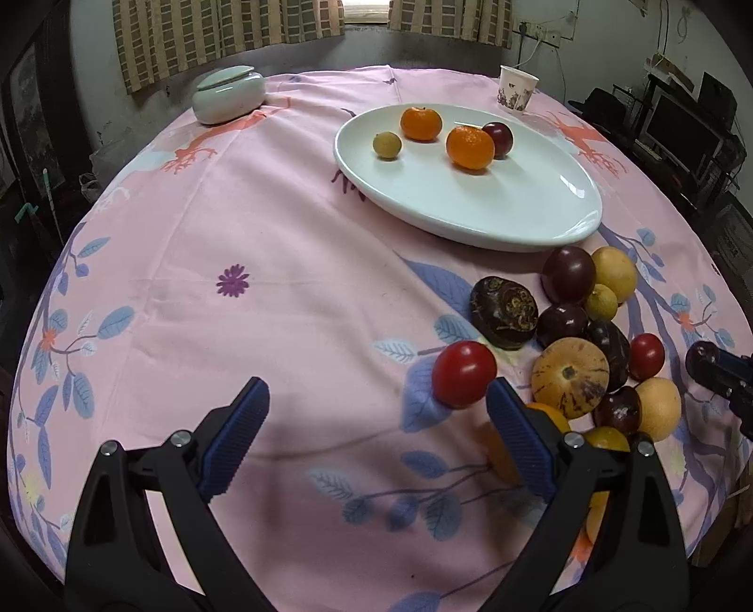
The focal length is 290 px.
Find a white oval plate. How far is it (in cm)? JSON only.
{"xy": [518, 207], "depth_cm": 21.8}
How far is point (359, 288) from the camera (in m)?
0.17
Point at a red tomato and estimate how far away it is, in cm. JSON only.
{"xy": [464, 374], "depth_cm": 12.0}
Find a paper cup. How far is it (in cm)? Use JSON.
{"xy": [516, 90], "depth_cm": 35.2}
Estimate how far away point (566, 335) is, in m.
0.13
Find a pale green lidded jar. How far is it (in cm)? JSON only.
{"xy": [229, 94], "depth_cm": 33.8}
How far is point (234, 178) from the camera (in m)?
0.25
